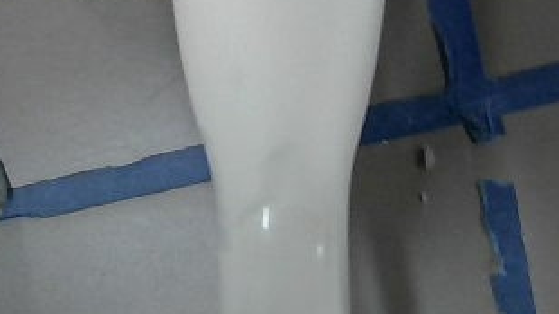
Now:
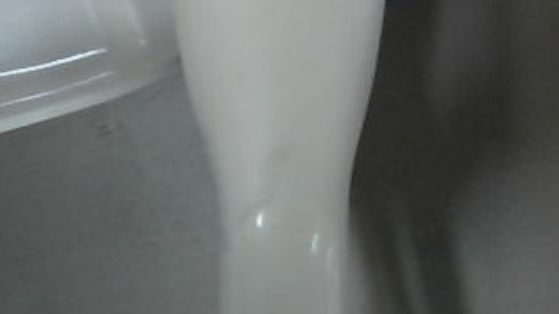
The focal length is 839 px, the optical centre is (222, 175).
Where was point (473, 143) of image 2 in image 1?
hidden
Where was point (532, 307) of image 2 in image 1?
out of view
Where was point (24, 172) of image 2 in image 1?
out of view
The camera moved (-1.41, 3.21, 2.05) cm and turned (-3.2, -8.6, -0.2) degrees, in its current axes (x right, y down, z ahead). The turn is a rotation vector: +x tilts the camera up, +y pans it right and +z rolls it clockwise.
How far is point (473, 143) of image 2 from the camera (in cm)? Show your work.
Match in image 1: hidden, so can't triangulate
Depth by eye ≈ 20.6 cm
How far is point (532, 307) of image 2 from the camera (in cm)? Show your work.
Match in image 1: out of view, so can't triangulate
Depth by eye ≈ 21.4 cm
